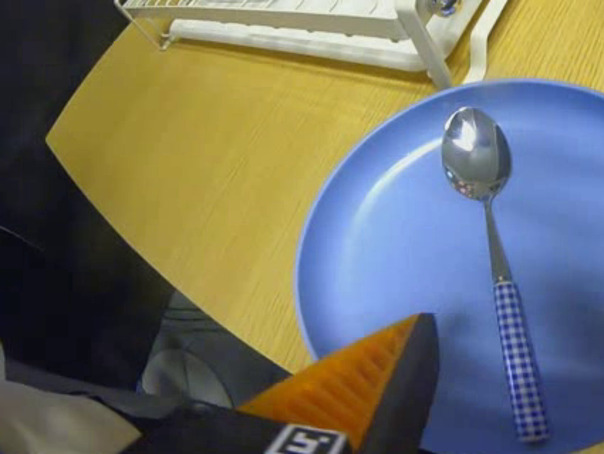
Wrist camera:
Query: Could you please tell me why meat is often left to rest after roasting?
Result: Resting helps the meat hold on to its juices when it is cut.
Query: At what distance from the camera does the point at (192, 239) appear, in cm? Digits only.
Result: 33.6
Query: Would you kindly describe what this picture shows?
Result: A metal spoon with a blue-and-white checked handle lies on a blue plate on a wooden table, with a white rack behind it and an orange and black gripper finger in front.
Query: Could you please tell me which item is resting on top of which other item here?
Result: A spoon is resting on a round blue plate.
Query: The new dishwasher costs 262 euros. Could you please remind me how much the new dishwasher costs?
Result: The new dishwasher costs 262 euros.
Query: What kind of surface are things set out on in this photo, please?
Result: A light wooden tabletop
Query: Any idea how far the spoon at (495, 256) is from the point at (354, 84), in cm? Digits only.
Result: 17.2
